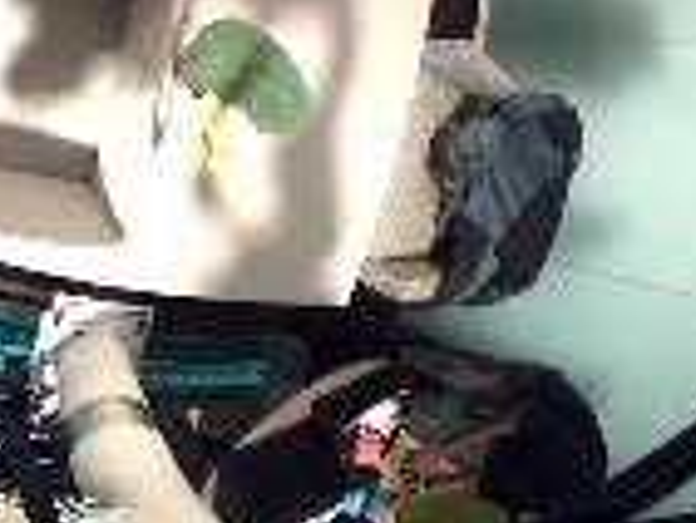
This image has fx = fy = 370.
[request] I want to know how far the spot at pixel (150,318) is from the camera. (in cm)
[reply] 46.7cm
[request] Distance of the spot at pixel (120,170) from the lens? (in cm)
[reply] 22.9cm
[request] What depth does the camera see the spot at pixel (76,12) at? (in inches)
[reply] 8.5in
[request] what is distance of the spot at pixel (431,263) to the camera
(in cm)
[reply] 141.6cm
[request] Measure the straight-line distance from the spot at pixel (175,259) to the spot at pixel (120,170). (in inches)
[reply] 8.0in
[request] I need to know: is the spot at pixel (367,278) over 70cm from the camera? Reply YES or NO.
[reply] YES
